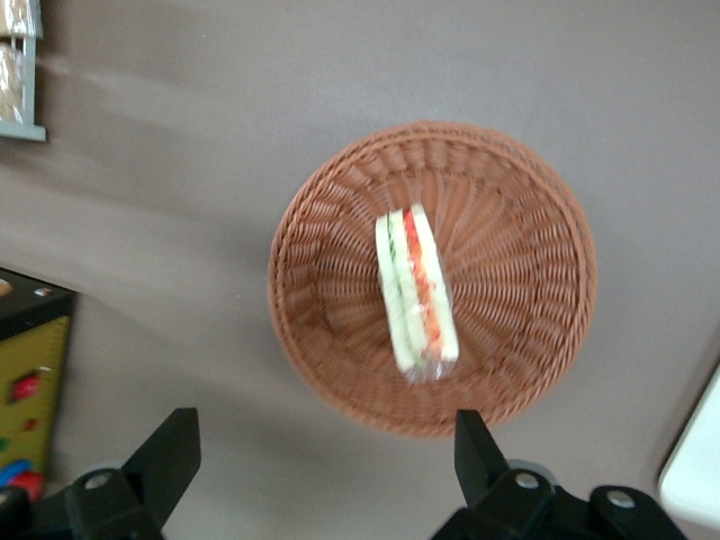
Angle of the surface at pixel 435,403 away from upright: 38°
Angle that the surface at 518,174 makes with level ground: 64°
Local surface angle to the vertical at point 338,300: 89°
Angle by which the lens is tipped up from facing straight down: 12°
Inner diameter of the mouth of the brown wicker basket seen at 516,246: 273mm
